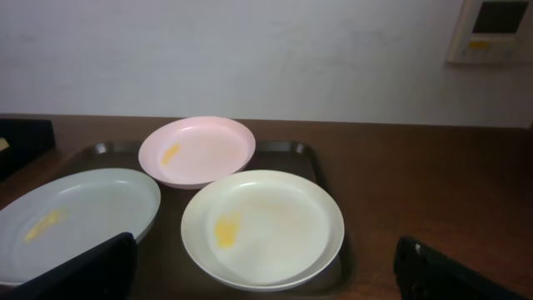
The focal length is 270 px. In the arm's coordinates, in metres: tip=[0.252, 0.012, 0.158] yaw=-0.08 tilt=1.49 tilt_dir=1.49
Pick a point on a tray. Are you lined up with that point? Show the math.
Tray: pixel (286, 149)
Spot straight below the gripper: below the image
Error right in the image ≈ 0.041 m
Error up in the image ≈ 0.370 m
Image right, in the arm's axes = (cos(yaw), sin(yaw)) = (cos(-0.08), sin(-0.08)) = (0.997, -0.080)
Image up, in the arm's axes = (-sin(yaw), cos(yaw)) = (0.080, 0.997)
Move = error right × image right + error up × image up = 0.041 × (0.997, -0.080) + 0.370 × (0.080, 0.997) = (0.070, 0.366) m
Target = tip + move = (0.252, 0.012) + (0.070, 0.366) = (0.322, 0.378) m
Length of the move = √(0.070² + 0.366²) = 0.373 m
Lined up (within 0.02 m)? 0.373 ≥ 0.02, so no
